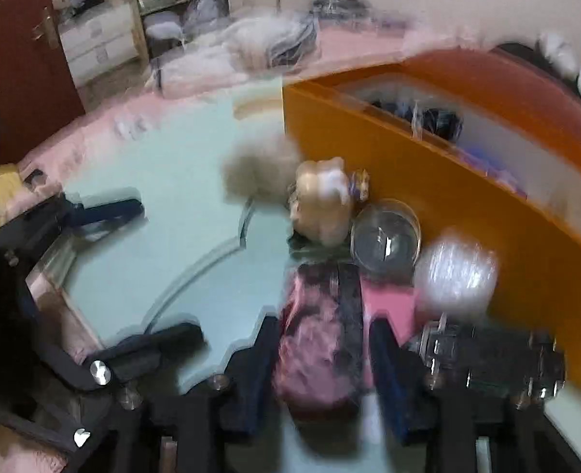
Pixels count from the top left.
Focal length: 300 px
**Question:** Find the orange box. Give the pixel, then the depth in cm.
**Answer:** 494,215, 9.4 centimetres

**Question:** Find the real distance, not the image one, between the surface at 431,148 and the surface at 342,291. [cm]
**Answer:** 6.5

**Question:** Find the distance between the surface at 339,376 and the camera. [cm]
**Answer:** 8.1

